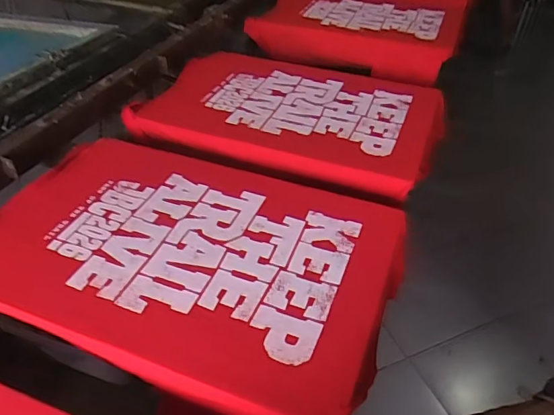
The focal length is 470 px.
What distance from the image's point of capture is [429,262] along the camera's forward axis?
1.733 meters

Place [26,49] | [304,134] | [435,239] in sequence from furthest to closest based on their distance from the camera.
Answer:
[435,239], [26,49], [304,134]

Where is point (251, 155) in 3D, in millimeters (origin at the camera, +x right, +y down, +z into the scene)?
(-50, -100, 902)

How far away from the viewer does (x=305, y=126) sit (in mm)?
951

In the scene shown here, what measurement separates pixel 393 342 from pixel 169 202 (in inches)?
42.42

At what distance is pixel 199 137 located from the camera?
3.033ft

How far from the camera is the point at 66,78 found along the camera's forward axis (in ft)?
3.407

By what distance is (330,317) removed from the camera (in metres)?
0.606

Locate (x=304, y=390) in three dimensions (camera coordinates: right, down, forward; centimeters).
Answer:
(3.1, 20.6, 52.6)

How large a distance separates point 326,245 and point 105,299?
319mm

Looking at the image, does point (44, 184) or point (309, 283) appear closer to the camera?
point (309, 283)

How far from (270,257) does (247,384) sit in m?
0.204

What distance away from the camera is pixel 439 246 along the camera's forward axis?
69.28 inches

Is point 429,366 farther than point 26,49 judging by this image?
Yes

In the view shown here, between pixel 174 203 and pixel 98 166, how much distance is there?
183 millimetres

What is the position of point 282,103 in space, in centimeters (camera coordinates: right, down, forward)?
(1.2, -22.6, 102.1)

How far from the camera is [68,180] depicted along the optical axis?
827 millimetres

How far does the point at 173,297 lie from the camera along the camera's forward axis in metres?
0.628

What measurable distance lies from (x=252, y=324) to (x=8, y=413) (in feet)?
0.927

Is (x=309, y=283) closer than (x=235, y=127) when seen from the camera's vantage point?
Yes

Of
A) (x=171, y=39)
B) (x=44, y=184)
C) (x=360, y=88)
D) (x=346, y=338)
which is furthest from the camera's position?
(x=171, y=39)

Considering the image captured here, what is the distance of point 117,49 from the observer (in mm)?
1138

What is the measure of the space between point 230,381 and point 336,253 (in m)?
0.250
